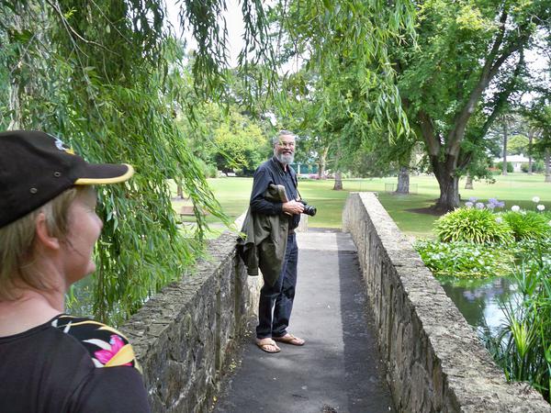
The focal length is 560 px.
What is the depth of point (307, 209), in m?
4.31
